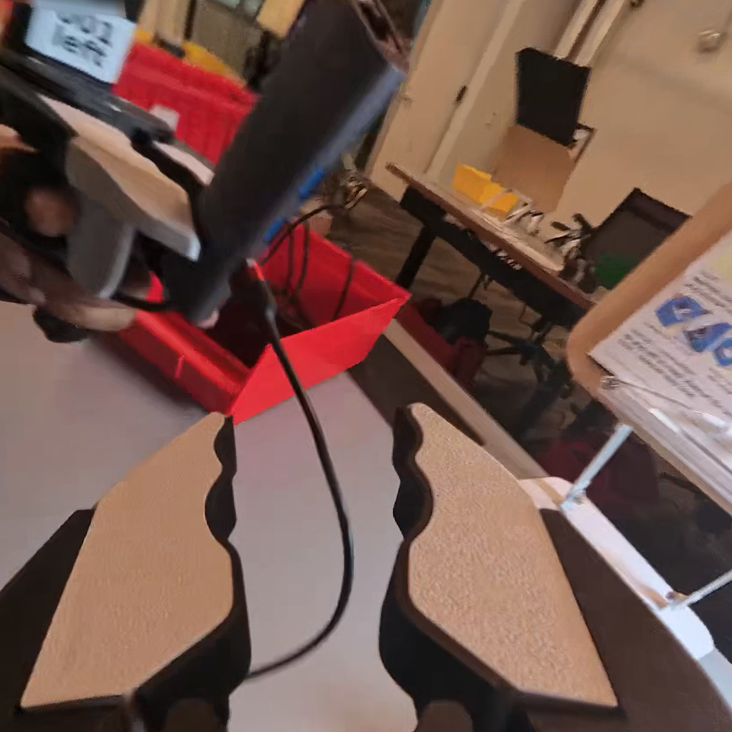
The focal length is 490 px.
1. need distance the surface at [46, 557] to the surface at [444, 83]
6141 millimeters
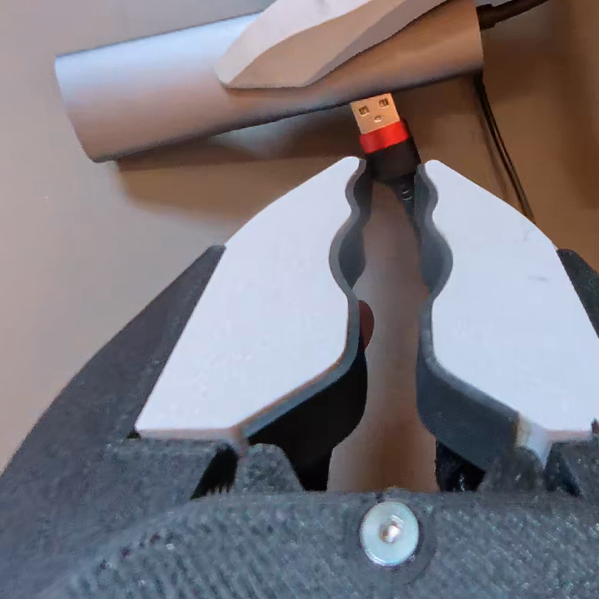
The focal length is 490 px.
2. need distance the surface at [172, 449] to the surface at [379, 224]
134 millimeters
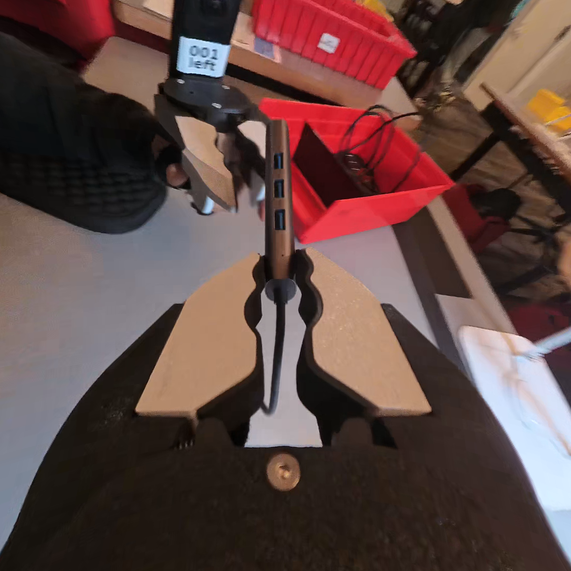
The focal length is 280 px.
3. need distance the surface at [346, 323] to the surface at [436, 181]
516 millimeters
